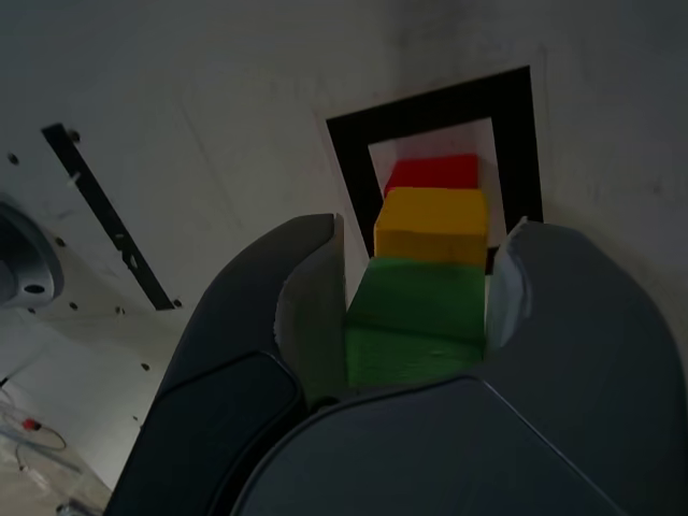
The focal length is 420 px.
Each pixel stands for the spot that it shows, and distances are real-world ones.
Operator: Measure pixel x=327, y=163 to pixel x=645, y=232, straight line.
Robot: Looks like 16.3 centimetres.
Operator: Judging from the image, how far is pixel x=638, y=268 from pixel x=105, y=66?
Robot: Somewhere around 30.7 centimetres.
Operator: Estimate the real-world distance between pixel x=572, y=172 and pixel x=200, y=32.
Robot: approx 19.5 centimetres
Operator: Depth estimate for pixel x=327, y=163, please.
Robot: It's 22.9 centimetres away.
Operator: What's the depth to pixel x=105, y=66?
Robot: About 23.4 centimetres.
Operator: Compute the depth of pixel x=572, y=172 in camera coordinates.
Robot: Close to 19.8 centimetres.
